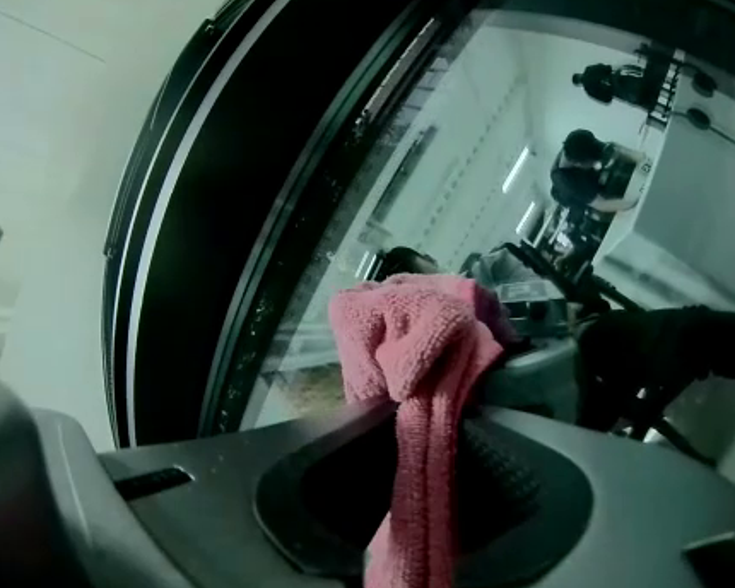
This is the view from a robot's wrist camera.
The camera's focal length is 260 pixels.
<question>Tell me the distance from the camera to the cloth @ (409, 402).</question>
<answer>8.9 cm</answer>
<question>Work out which of point (452, 429) and point (240, 125) is closer to the camera.</question>
<answer>point (452, 429)</answer>
<question>Need to know the nearer one: point (652, 298) or point (411, 479).</question>
<answer>point (411, 479)</answer>
<question>If I'm looking through this camera, how far away is point (438, 303)?</question>
<answer>9.3 cm</answer>
